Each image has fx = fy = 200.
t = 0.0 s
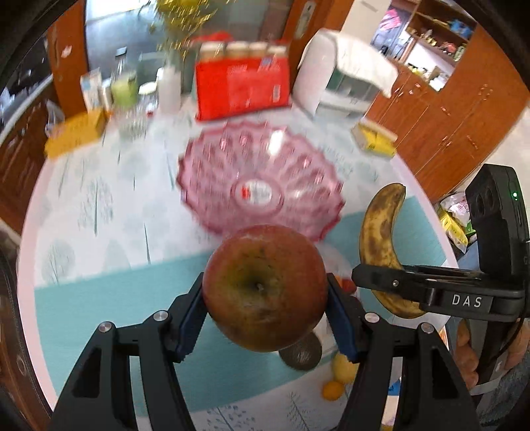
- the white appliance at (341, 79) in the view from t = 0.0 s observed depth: 44 cm
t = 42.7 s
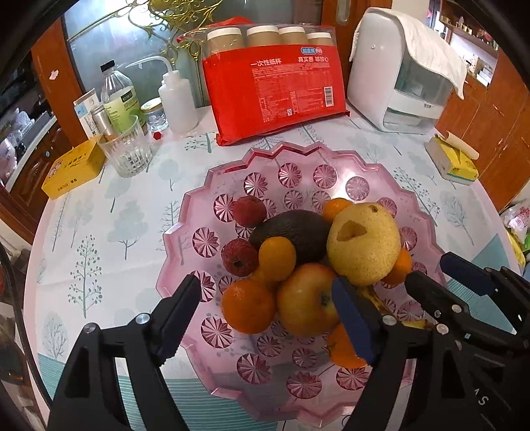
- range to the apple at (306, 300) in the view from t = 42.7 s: 15 cm
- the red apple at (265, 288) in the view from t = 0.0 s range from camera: 8 cm
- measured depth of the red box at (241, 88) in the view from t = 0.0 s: 41 cm
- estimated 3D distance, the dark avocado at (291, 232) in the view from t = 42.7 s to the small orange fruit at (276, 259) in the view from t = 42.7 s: 3 cm
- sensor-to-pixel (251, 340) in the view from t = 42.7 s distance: 16 cm
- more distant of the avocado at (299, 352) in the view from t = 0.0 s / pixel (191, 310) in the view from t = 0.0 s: the avocado at (299, 352) in the view from t = 0.0 s
